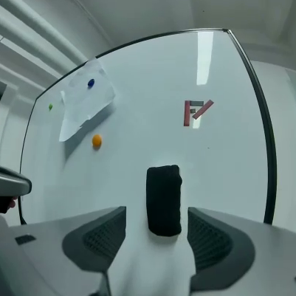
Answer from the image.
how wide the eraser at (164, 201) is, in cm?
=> 5.4 cm
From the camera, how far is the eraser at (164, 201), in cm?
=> 16.1 cm
